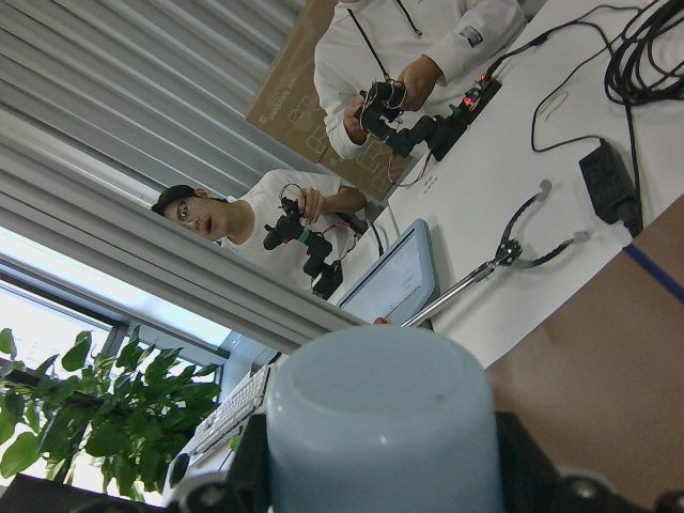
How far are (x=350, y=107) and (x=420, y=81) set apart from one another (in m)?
0.26

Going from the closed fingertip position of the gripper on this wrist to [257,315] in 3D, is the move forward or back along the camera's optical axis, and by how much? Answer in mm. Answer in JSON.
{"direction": "forward", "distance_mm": 307}

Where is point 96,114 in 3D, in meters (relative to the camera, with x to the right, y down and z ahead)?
(-1.598, -0.915, 3.203)

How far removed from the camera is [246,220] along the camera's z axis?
153.5cm

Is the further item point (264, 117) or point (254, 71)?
point (254, 71)

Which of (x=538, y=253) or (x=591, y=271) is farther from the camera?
(x=538, y=253)

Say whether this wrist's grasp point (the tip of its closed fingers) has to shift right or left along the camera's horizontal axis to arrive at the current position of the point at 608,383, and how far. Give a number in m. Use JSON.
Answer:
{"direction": "right", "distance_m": 0.228}

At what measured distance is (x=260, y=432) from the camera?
0.455 ft

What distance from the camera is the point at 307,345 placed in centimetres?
13.8

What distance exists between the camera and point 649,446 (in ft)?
1.30

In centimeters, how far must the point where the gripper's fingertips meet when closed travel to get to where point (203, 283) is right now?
31.5

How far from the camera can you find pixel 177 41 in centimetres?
299.8

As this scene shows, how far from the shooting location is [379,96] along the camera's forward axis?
1.09 meters

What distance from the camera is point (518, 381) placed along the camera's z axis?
533mm

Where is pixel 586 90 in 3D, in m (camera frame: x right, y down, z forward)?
(0.382, -0.263, 0.783)

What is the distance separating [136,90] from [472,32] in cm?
255.5

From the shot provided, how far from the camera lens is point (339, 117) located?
4.877 ft

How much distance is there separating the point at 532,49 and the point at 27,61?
316.8 centimetres

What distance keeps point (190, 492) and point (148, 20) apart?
335.9 centimetres

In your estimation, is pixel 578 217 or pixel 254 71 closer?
pixel 578 217

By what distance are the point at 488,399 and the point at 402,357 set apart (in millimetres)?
23

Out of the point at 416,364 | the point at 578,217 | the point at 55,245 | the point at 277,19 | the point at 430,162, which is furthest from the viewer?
the point at 277,19

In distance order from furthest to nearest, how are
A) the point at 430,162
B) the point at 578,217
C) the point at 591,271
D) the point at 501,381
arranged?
the point at 430,162 → the point at 578,217 → the point at 591,271 → the point at 501,381

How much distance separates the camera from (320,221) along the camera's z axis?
4.889 ft

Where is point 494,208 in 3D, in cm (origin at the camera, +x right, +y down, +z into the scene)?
(25.4, -8.1, 84.1)

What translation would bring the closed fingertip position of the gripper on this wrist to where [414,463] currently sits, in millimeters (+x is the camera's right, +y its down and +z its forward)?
(3, -15, -58)

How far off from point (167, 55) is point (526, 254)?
2952 millimetres
